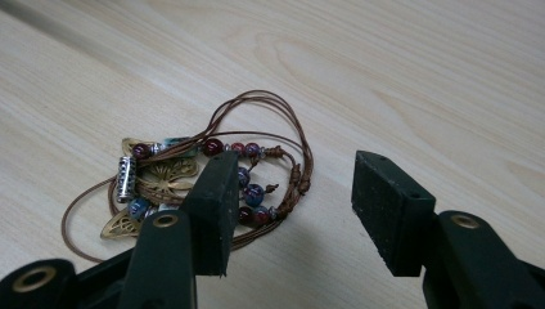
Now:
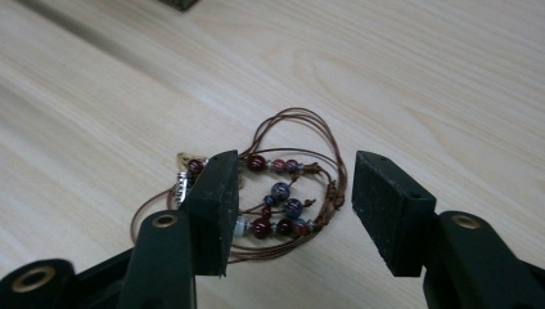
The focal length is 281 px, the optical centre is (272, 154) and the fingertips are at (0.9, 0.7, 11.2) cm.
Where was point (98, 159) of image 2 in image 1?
[26, 147]
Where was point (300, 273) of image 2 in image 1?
[261, 266]
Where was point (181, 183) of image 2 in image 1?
[123, 170]
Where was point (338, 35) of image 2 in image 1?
[302, 19]
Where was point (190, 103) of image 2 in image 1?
[141, 86]
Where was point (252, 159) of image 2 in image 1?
[207, 142]
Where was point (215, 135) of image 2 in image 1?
[167, 120]
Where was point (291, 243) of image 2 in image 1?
[251, 234]
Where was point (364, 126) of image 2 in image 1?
[330, 109]
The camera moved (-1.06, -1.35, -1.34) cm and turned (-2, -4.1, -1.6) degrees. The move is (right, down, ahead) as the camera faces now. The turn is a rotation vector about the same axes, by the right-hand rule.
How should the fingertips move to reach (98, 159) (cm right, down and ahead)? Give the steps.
Match in image 1: (26, 147)
Lens distortion: small
With the camera's turn undone = (26, 147) rotated by (2, 4.1, 1.6) degrees = (59, 132)
Disparity in x = 59 - 98 = -39 px
Pixels from centre = 59 - 272 = -213 px
Depth = (focal length · move right - pixels from centre · move ahead) / disparity = (281 · (-1.06) - (-213) · (-1.34)) / (-39) = (-297.86 - 285.42) / (-39) = -583.28 / (-39) = 15.0 cm
Right of the camera = (x - centre x) · depth / focal length = (98 - 272) · 15.0 / 281 = -9.3 cm
Down from the camera = (y - centre y) · depth / focal length = (159 - 154) · 15.0 / 281 = 0.3 cm
From the fingertips = (right, down, depth) - fingertips = (-9.3, 0.3, 15.0) - (0.9, 0.7, 11.2) = (-10.2, -0.4, 3.8) cm
Between the fingers? no
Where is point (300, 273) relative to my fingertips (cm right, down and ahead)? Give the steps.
Match in image 1: (261, 266)
Lens distortion: small
With the camera's turn undone = (261, 266) rotated by (2, 4.1, 1.6) degrees = (278, 255)
Disparity in x = 278 - 300 = -22 px
Pixels from centre = 278 - 272 = 6 px
Depth = (focal length · move right - pixels from centre · move ahead) / disparity = (281 · (-1.06) - 6 · (-1.34)) / (-22) = (-297.86 - (-8.04)) / (-22) = -289.82 / (-22) = 13.2 cm
Right of the camera = (x - centre x) · depth / focal length = (300 - 272) · 13.2 / 281 = 1.3 cm
Down from the camera = (y - centre y) · depth / focal length = (273 - 154) · 13.2 / 281 = 5.6 cm
From the fingertips = (right, down, depth) - fingertips = (1.3, 5.6, 13.2) - (0.9, 0.7, 11.2) = (0.4, 4.9, 2.0) cm
Between the fingers? no
